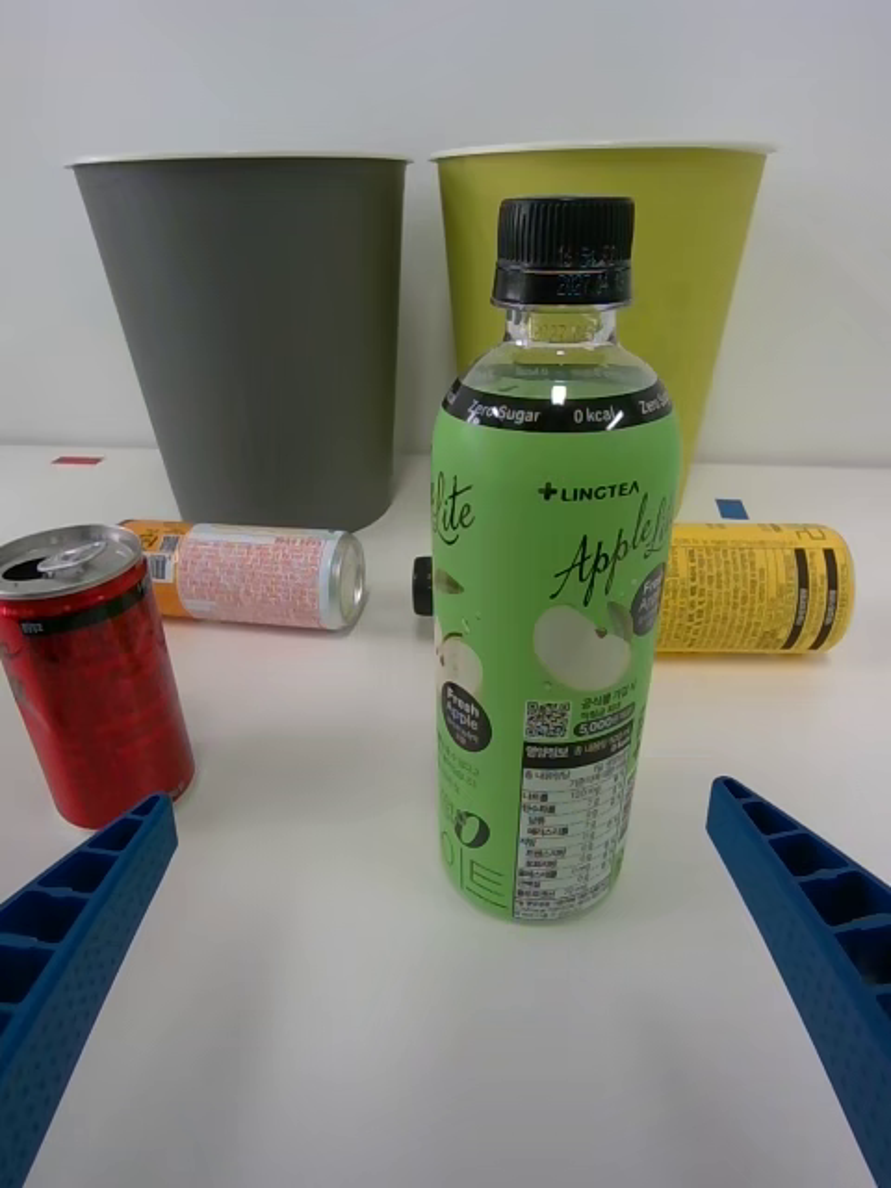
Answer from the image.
the green plastic bottle at <546, 687> aperture needed: 2.3 in.
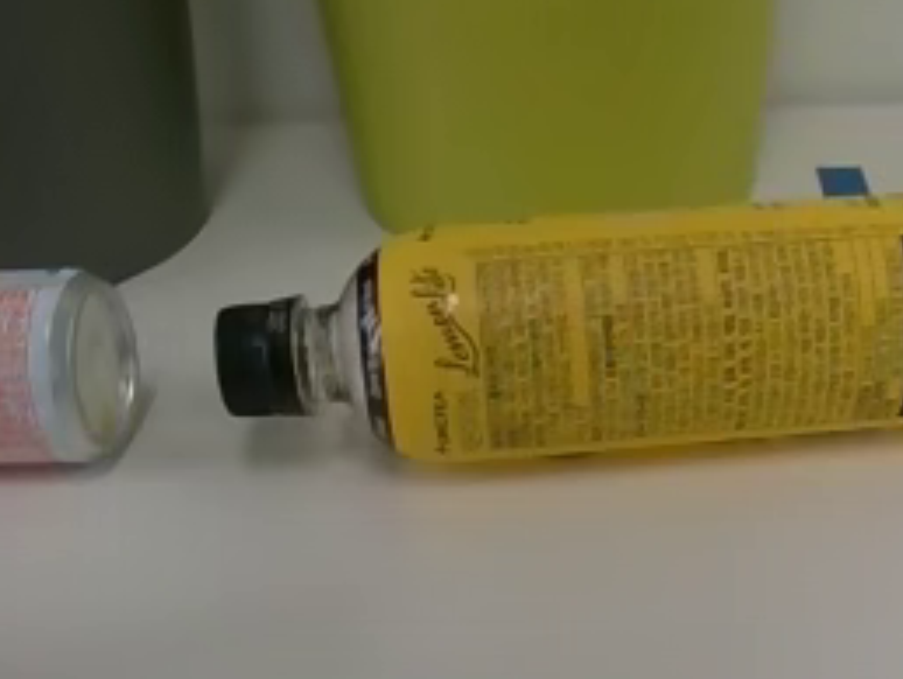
the black cap aperture needed: 0.8 in.
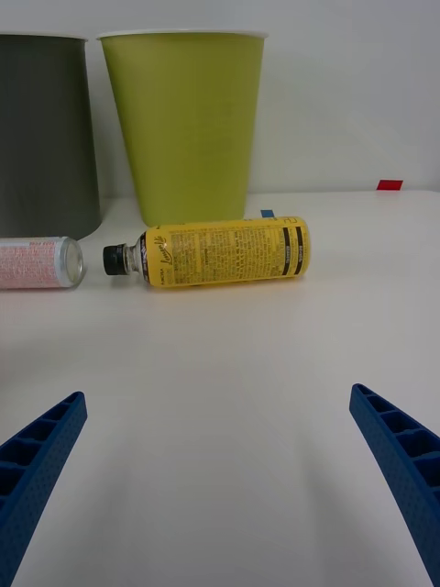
the yellow black-capped bottle aperture needed: 2.5 in.
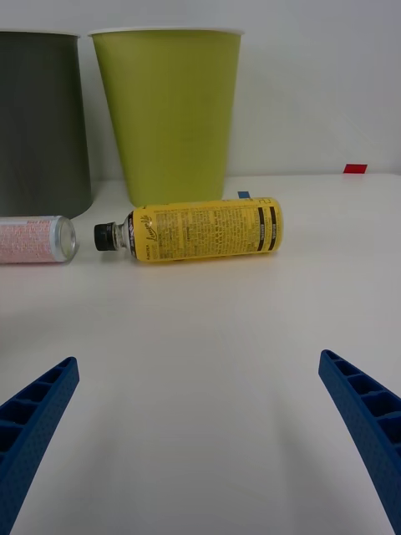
the yellow bottle aperture needed: 2.5 in.
